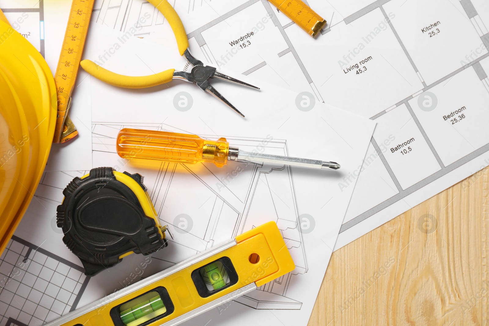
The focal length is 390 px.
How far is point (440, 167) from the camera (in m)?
0.330
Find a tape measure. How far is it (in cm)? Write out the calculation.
Position in the image: (109, 218)
Edge pixels: (63, 199), (167, 244)
Span in pixels = √((167 - 63)² + (244 - 199)²) = 113 px
True span ≈ 8.5 cm
Distance from the camera = focal length · true span / span in pixels = 390 · 8.5 / 113 = 29.3 cm
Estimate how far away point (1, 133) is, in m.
0.278
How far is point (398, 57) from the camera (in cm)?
33.3
